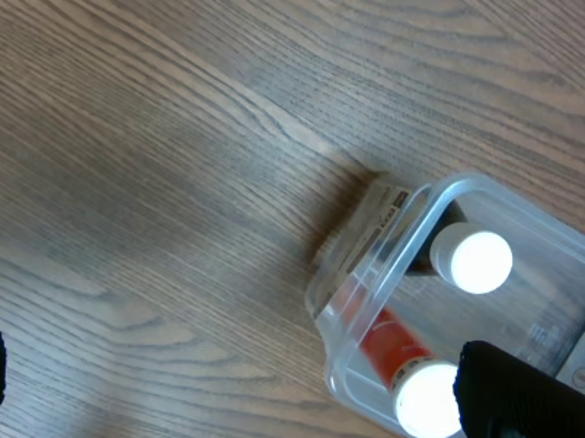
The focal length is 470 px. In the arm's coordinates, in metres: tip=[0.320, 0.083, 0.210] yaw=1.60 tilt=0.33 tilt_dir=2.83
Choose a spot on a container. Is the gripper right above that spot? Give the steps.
Container: pixel (578, 313)
Where the gripper would land: (189, 194)
Error right in the image ≈ 0.294 m
Error up in the image ≈ -0.094 m
Image right, in the arm's axes = (cos(yaw), sin(yaw)) = (cos(1.60), sin(1.60)) = (-0.029, 1.000)
Image up, in the arm's axes = (-sin(yaw), cos(yaw)) = (-1.000, -0.029)
Move = error right × image right + error up × image up = 0.294 × (-0.029, 1.000) + (-0.094) × (-1.000, -0.029) = (0.085, 0.297) m
Target = tip + move = (0.320, 0.083) + (0.085, 0.297) = (0.405, 0.380) m
Length of the move = √(0.085² + 0.297²) = 0.309 m
Lined up (within 0.02 m)? 0.309 ≥ 0.02, so no
